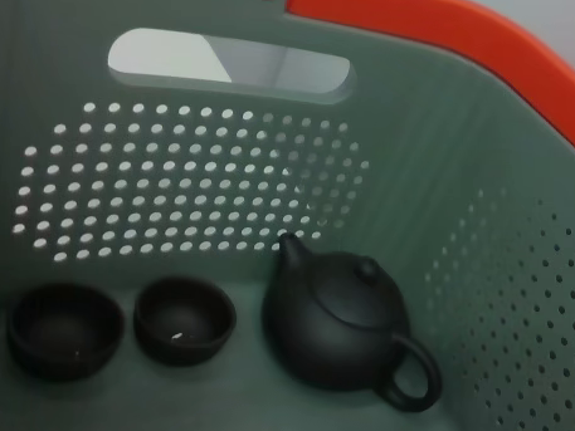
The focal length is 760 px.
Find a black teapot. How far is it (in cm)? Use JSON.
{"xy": [335, 310], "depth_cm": 38.5}
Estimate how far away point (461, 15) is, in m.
0.373
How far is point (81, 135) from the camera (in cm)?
31.9
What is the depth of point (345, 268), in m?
0.410
